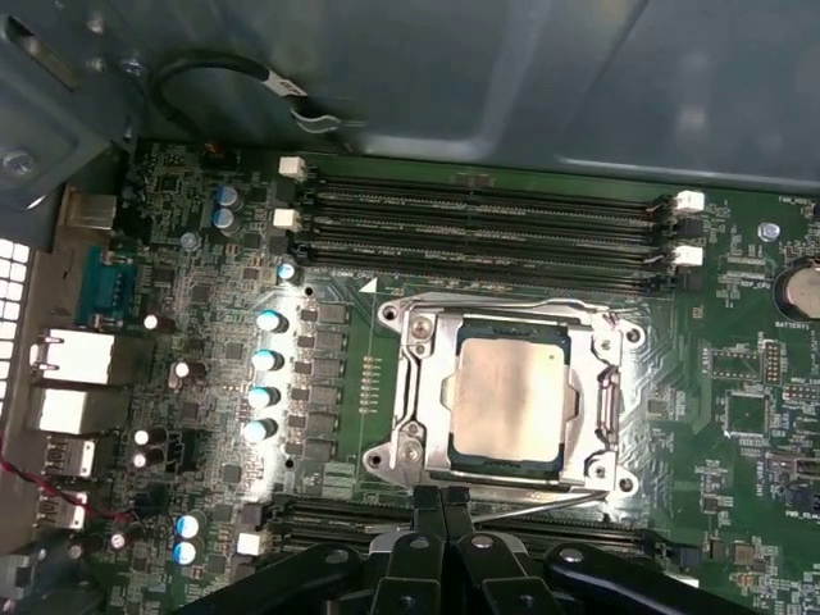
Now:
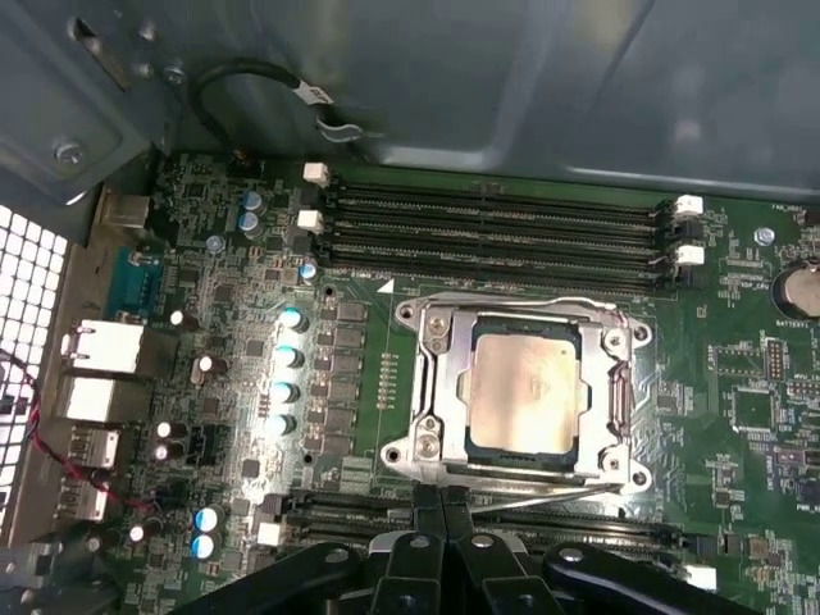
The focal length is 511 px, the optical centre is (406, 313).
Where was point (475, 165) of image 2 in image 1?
[463, 155]
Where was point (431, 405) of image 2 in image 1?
[414, 410]
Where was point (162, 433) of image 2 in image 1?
[139, 441]
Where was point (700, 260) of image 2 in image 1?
[697, 261]
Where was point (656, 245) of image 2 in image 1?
[653, 242]
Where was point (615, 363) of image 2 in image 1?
[605, 367]
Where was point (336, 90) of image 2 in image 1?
[310, 80]
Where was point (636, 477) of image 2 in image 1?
[622, 483]
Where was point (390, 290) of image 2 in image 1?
[372, 289]
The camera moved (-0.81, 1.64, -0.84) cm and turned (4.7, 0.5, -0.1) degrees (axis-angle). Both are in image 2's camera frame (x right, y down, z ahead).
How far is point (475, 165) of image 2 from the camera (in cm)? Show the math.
Same point in image 1: (463, 155)
Lens distortion: small
With the camera's turn undone = (463, 155) rotated by (-4.7, -0.5, 0.1) degrees = (458, 200)
Shift in y = 200 - 165 = 35 px
Pixels from centre = 200 - 313 = -113 px
Depth = (focal length · move down - pixels from centre · move ahead) / shift = (511 · 1.64 - (-113) · (-0.84)) / 35 = (838.04 - 94.92) / 35 = 743.12 / 35 = 21.2 cm
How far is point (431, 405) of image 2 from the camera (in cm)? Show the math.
Same point in image 1: (414, 410)
Lens distortion: small
With the camera's turn undone = (414, 410) rotated by (-4.7, -0.5, 0.1) degrees = (409, 454)
Shift in y = 454 - 405 = 49 px
Pixels from centre = 454 - 313 = 141 px
Depth = (focal length · move down - pixels from centre · move ahead) / shift = (511 · 1.64 - 141 · (-0.84)) / 49 = (838.04 - (-118.44)) / 49 = 956.48 / 49 = 19.5 cm
